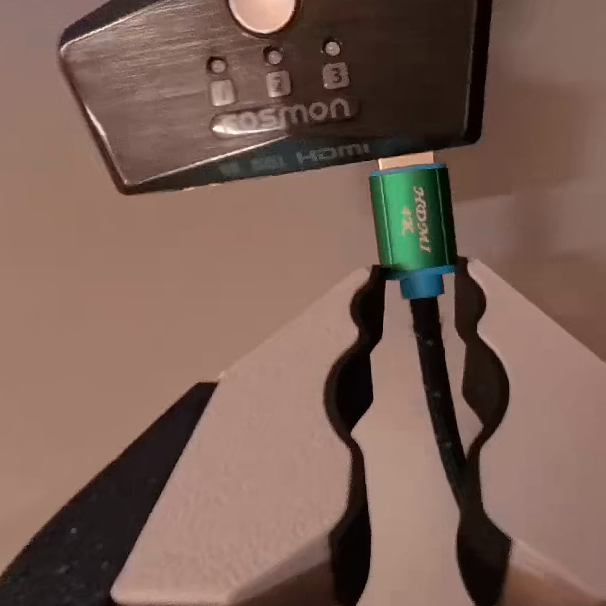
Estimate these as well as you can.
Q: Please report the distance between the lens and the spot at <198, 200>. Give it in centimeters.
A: 30.2 cm.
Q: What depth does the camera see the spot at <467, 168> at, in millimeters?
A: 254 mm.
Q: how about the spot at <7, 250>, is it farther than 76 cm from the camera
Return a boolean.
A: False
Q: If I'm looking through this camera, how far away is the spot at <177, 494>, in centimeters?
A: 7.9 cm.
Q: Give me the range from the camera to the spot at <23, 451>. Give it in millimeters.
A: 315 mm.
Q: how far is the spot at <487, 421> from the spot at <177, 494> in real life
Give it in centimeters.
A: 5.1 cm.
